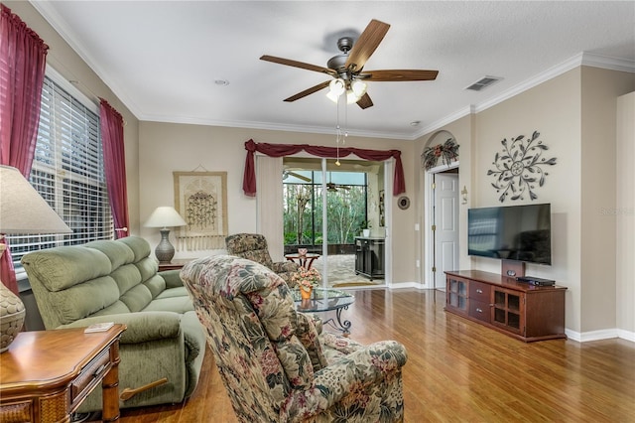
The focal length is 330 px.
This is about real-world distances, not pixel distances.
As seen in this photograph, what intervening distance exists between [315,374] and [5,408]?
972mm

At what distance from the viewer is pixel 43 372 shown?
3.46 feet

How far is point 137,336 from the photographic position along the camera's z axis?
1.92 m

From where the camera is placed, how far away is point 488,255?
4020 mm

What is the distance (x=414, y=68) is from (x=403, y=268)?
362 cm

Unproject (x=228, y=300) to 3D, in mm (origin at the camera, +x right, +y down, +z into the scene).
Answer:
(-299, 299, 1101)

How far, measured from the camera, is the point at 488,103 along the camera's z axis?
4332mm

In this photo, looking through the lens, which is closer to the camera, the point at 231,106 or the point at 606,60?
the point at 606,60

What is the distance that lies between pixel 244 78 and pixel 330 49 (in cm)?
111

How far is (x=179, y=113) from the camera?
475cm

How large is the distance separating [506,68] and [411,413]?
132 inches

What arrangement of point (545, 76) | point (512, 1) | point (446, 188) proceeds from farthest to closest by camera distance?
point (446, 188) → point (545, 76) → point (512, 1)

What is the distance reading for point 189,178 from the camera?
4961 mm

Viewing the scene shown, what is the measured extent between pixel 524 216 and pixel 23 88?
173 inches

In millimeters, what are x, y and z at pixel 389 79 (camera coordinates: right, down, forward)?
(615, -1124, 2793)

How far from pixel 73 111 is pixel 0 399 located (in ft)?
8.98

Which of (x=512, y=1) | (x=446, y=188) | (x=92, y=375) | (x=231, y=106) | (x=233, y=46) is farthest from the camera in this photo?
(x=446, y=188)

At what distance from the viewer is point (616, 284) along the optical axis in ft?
10.9

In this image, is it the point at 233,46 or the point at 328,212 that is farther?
the point at 328,212

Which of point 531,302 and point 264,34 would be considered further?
point 531,302

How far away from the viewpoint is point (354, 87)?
8.86 feet

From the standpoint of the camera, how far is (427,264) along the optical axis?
5762mm

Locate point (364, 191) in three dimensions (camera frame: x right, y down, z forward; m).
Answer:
(0.94, -0.40, 6.49)
